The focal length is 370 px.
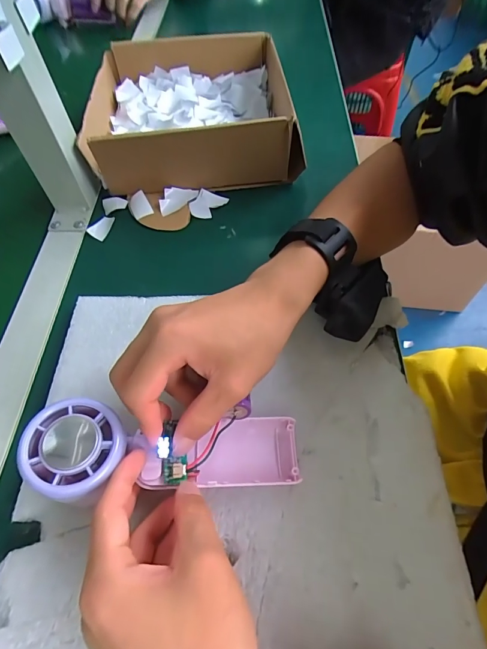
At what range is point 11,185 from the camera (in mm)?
519

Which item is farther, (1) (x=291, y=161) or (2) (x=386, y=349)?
(1) (x=291, y=161)

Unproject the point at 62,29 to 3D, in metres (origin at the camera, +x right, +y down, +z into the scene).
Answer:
(-0.329, -0.536, 0.668)

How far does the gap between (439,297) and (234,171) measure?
1206mm

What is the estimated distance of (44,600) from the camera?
0.21 m

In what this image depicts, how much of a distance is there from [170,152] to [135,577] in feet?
1.13

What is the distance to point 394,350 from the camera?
0.30m

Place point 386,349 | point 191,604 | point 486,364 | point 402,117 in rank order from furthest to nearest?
1. point 402,117
2. point 486,364
3. point 386,349
4. point 191,604

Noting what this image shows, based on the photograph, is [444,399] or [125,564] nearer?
[125,564]

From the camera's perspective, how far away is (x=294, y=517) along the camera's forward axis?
0.775 ft

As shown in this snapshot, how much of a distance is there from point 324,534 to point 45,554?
0.17 m

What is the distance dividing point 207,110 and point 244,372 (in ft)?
1.20

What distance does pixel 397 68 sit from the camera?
3.891 ft

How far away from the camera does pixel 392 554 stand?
222 millimetres

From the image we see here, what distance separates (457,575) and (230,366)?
0.595ft

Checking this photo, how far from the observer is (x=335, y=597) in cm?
21.3

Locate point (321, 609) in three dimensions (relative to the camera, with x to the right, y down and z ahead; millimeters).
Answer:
(45, 164, 211)

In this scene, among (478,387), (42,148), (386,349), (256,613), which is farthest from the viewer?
(478,387)

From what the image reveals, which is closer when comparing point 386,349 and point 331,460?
point 331,460

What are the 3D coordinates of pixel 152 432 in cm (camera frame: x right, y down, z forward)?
(-5.3, 6.2, 21.2)

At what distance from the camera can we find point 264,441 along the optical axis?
25.3 cm

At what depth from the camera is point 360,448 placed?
0.832 feet

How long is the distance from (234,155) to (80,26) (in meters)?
0.55
